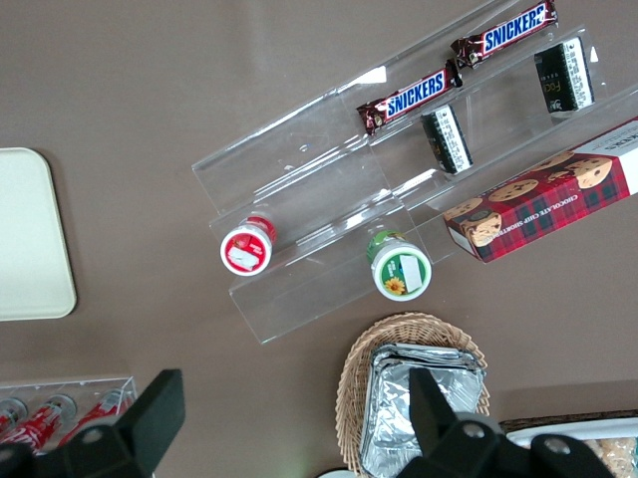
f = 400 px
Please verify whether the lens is less than 50 inches from the point at x=300, y=199. yes
Which is the far one, the point at x=356, y=426 or the point at x=242, y=291? the point at x=356, y=426
I want to know how far the point at x=351, y=48 is from the camera. Roughly is fine. about 21 inches
If I'm looking through this camera, how far away is the point at x=425, y=183? Roughly is fine. about 22 inches
I'm wondering how far the point at x=402, y=391 is from the point at x=242, y=291. Roughly is fine. about 10 inches
Estimate the camera's range to the point at x=402, y=391. Roughly is fine. about 22 inches
The point at x=220, y=92 to the point at x=351, y=48, how far? Roughly is fine. about 7 inches
camera to the point at x=220, y=92 distance pls
Roughly is fine. about 21 inches
